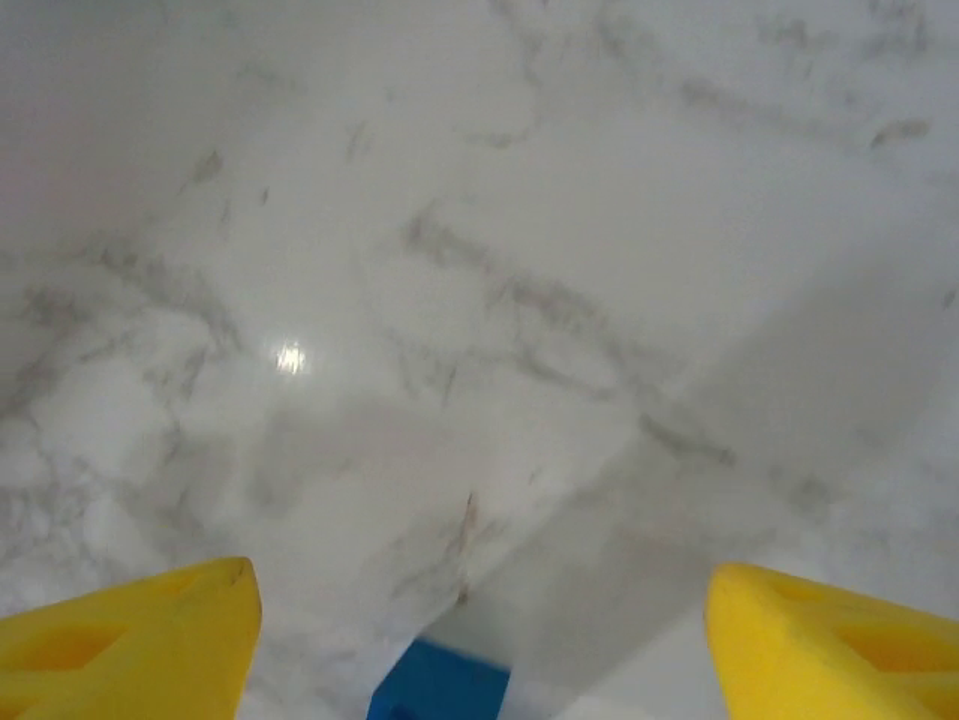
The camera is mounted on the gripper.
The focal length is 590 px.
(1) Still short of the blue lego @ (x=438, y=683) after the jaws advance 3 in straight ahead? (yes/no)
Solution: No.
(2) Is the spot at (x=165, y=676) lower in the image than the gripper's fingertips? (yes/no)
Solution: Yes.
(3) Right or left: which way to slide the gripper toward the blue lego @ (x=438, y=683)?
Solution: Left.
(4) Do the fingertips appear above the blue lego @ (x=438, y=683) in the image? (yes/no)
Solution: Yes.
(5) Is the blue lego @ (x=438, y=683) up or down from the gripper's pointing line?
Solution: Down.
